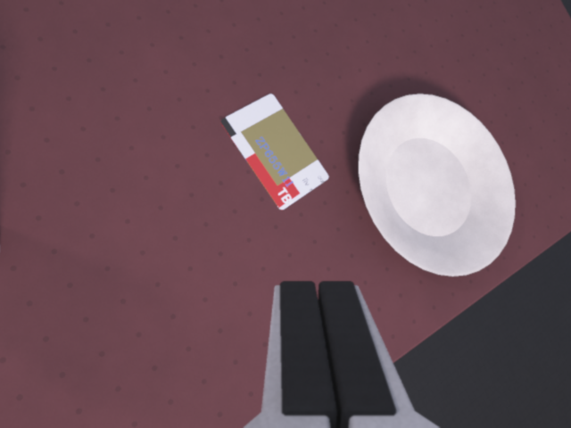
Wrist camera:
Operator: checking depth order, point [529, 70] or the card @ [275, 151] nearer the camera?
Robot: the card @ [275, 151]
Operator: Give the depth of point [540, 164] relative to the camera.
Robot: approx. 17.0 inches
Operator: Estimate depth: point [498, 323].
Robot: approx. 46.5 inches
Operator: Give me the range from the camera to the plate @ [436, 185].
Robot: approx. 14.7 inches
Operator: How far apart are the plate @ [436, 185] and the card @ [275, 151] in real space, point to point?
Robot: approx. 6.1 inches
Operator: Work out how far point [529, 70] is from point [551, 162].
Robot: approx. 4.3 inches
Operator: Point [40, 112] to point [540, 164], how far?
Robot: approx. 18.3 inches
